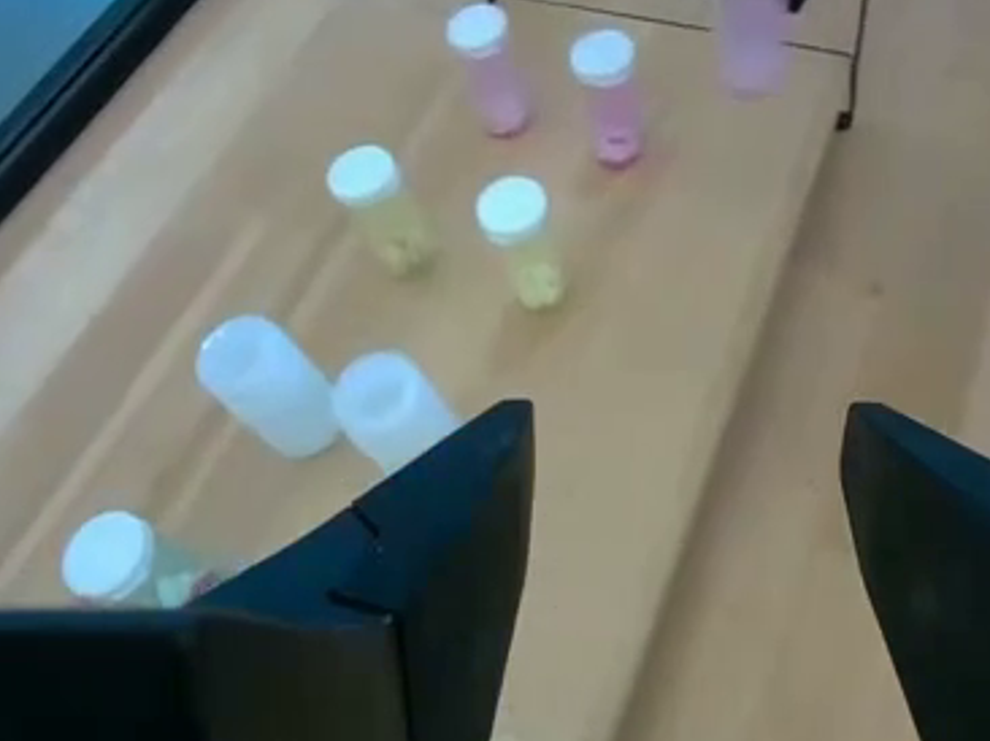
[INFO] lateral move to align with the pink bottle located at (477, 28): 6.8 cm left.
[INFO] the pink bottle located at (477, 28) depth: 38.0 cm.
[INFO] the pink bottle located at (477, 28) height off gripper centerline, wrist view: 3.8 cm up.
